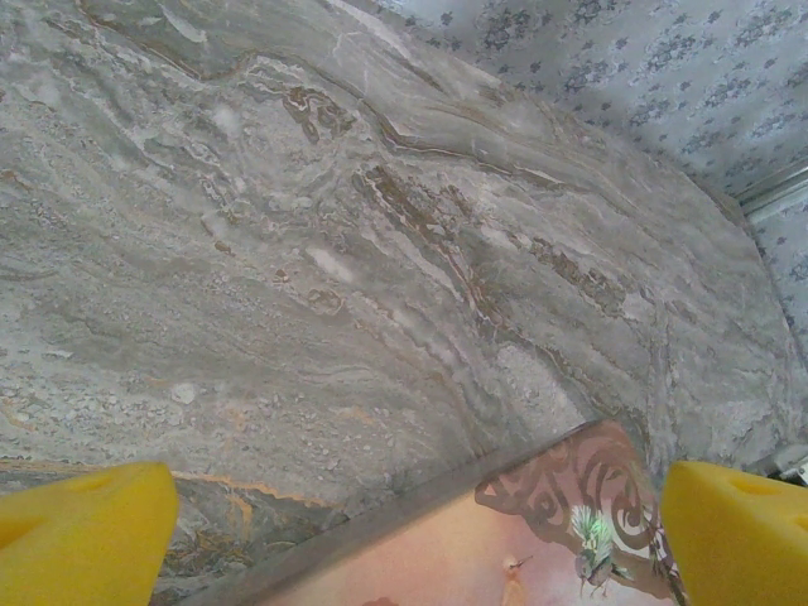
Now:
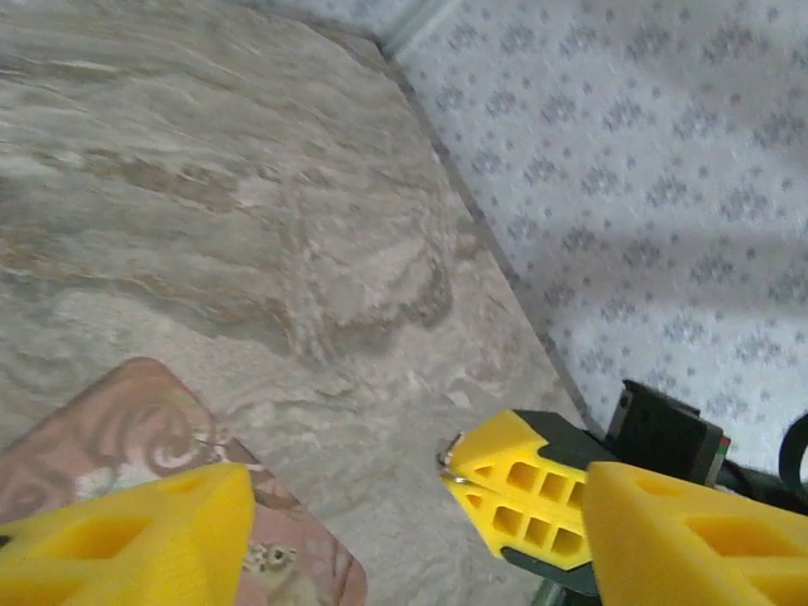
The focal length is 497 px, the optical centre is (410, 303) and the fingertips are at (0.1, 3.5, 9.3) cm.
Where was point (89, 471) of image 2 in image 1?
[579, 503]
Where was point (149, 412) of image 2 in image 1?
[616, 472]
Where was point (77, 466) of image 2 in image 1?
[573, 495]
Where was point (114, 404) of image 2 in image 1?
[597, 453]
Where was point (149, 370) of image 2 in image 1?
[619, 435]
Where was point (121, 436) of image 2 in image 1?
[599, 484]
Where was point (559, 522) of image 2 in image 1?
out of view
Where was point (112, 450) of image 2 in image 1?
[594, 493]
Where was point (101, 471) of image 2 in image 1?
[586, 508]
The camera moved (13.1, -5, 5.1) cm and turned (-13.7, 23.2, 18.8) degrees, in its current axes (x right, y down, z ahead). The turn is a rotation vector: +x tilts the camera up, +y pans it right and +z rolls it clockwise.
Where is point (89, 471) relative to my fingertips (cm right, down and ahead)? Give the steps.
Match in image 1: (579, 503)
Lens distortion: small
With the camera's turn undone = (579, 503) rotated by (13.7, -23.2, -18.8) degrees = (401, 341)
Disparity in x = 401 − 89 = 312 px
Pixels from centre = 401 − 410 = -9 px
Depth = (focal length × move right − pixels from centre × move ahead) / disparity = (497 × 13.1 − (-9) × 5.1) / 312 = (6510.7 − (-45.9)) / 312 = 6556.6 / 312 = 21.0 cm
Right of the camera ≈ -13.8 cm
Down from the camera ≈ 7.2 cm
From the fingertips = (right, down, depth) − fingertips = (-13.8, 7.2, 21.0) − (0.1, 3.5, 9.3) = (-13.9, 3.7, 11.7) cm
Between the fingers? no
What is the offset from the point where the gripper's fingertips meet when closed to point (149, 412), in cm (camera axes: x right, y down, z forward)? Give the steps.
Match in image 1: (616, 472)
Lens distortion: small
With the camera's turn undone = (616, 472) rotated by (13.7, -23.2, -18.8) degrees = (422, 304)
Disparity in x = 422 − 149 = 273 px
Pixels from centre = 422 − 410 = 12 px
Depth = (focal length × move right − pixels from centre × move ahead) / disparity = (497 × 13.1 − 12 × 5.1) / 273 = (6510.7 − 61.2) / 273 = 6449.5 / 273 = 23.6 cm
Right of the camera = (x − centre x) × depth / focal length = (149 − 410) × 23.6 / 497 = -12.4 cm
Down from the camera = (y − centre y) × depth / focal length = (412 − 303) × 23.6 / 497 = 5.2 cm
From the fingertips = (right, down, depth) − fingertips = (-12.4, 5.2, 23.6) − (0.1, 3.5, 9.3) = (-12.5, 1.7, 14.3) cm
Between the fingers? no
